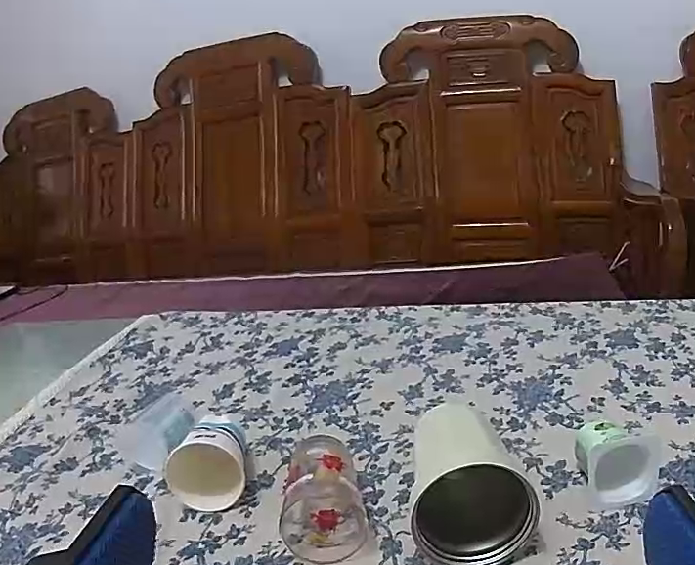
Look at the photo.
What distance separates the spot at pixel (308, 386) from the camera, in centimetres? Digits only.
71.7
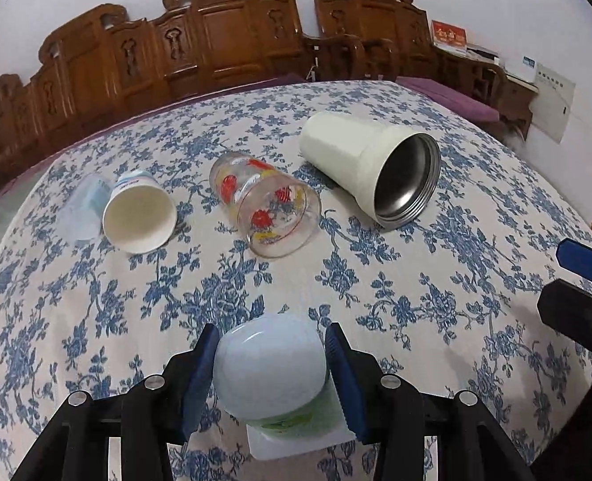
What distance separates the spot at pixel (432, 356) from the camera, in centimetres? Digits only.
15.7
